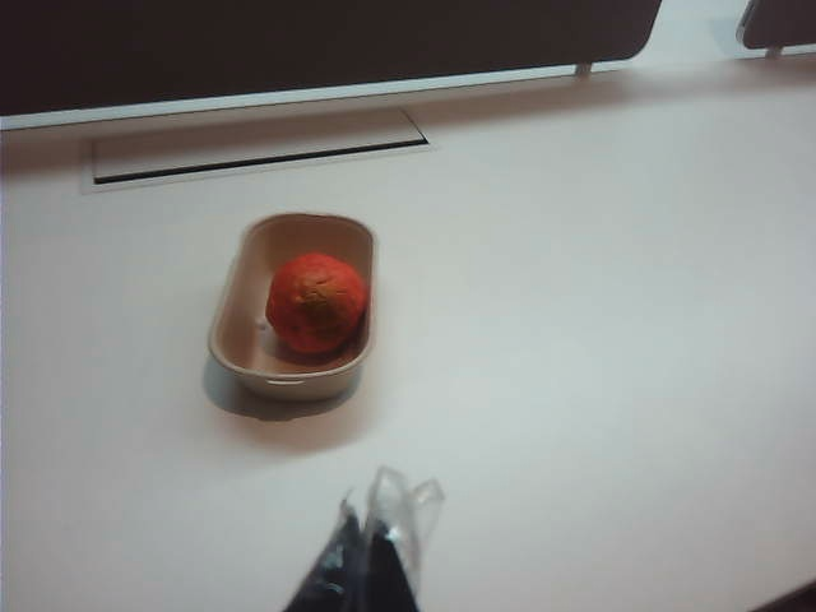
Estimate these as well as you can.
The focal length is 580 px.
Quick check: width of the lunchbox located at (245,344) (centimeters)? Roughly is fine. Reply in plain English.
I'd estimate 11 cm.
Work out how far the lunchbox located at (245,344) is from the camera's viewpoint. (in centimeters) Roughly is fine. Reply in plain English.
It's about 44 cm away.
